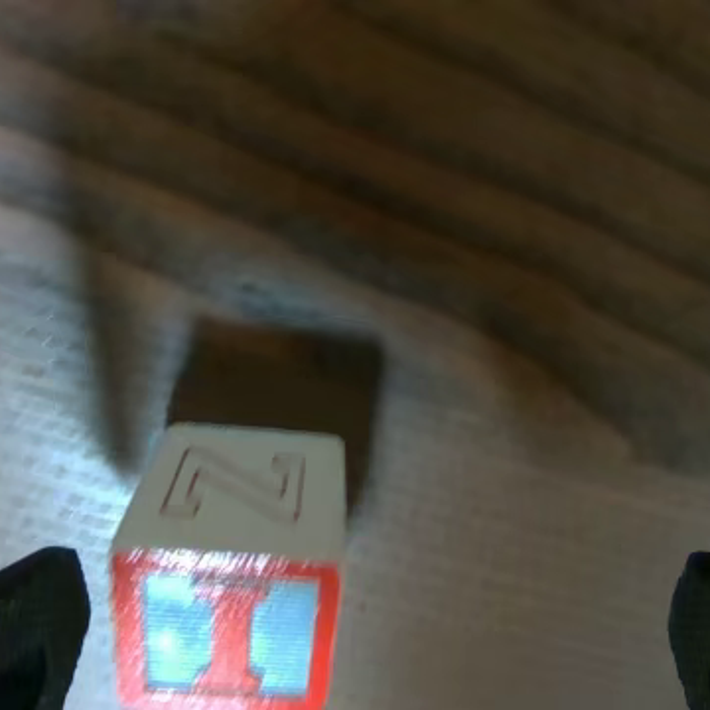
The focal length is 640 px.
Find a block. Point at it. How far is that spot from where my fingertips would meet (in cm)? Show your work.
Where the fingertips would meet: pixel (367, 582), depth ≈ 9.5 cm
Block: pixel (225, 551), depth ≈ 7.9 cm
Forward = object depth - fingertip depth = 7.9 - 9.5 = -1.6 cm
Right of the fingertips ≈ -1.7 cm
Down from the fingertips ≈ -1.0 cm
Straight-line distance = √(forward² + right² + down²) = √((-1.6)² + (-1.7)² + (-1.0)²) = 2.5 cm
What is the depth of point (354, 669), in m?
0.131
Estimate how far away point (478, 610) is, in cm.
12.6
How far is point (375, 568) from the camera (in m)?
0.120
